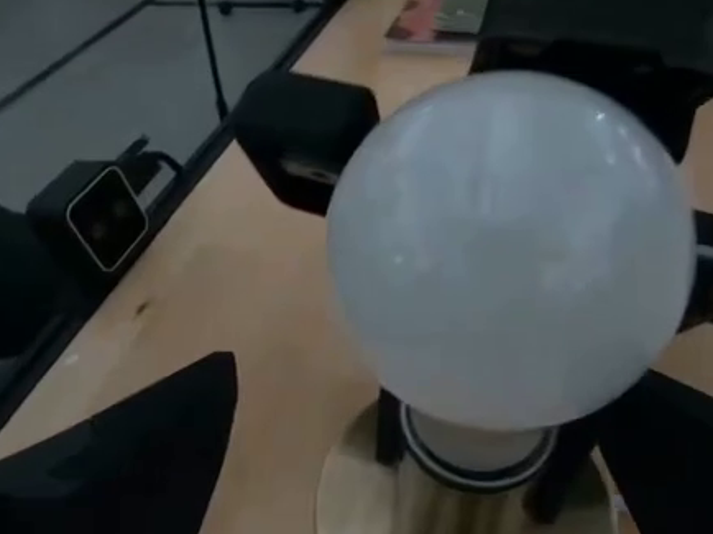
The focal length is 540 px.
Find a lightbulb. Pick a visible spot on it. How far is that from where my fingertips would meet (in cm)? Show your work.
Where the fingertips would meet: pixel (409, 371), depth ~ 10.9 cm
Lightbulb: pixel (510, 237), depth ~ 6.6 cm
Ahead = object depth - fingertip depth = 6.6 - 10.9 = -4.3 cm
Right of the fingertips ~ 0.8 cm
Down from the fingertips ~ -2.4 cm
Distance = sqrt(ahead**2 + right**2 + down**2) = sqrt((-4.3)**2 + 0.8**2 + (-2.4)**2) = 5.0 cm
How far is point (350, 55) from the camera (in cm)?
45.1
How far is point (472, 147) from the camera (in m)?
0.069
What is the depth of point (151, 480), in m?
0.073
